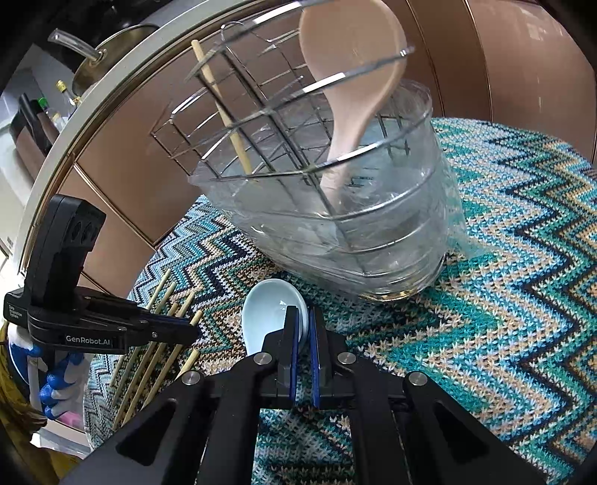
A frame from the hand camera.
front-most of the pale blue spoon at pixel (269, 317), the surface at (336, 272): The surface at (336, 272).
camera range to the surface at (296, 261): 12.4 cm.
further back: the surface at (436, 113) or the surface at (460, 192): The surface at (436, 113).
